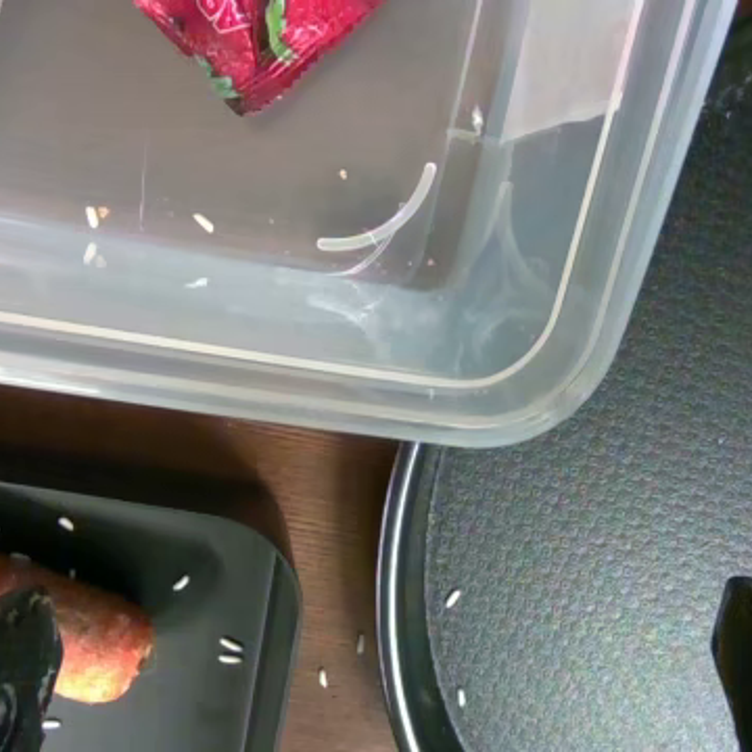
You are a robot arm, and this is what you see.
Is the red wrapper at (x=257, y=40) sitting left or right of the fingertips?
In this image, the red wrapper at (x=257, y=40) sits on the gripper's left.
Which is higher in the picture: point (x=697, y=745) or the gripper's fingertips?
The gripper's fingertips are higher in the picture.
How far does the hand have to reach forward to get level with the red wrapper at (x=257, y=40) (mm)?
The approach depth from the fingertips to the red wrapper at (x=257, y=40) is about 114 mm.
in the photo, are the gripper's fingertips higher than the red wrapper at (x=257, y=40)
No.
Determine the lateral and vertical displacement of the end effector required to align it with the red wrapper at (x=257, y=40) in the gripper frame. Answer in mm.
Aligning the claw with the red wrapper at (x=257, y=40) in the gripper's frame takes 32 mm left and 73 mm up.
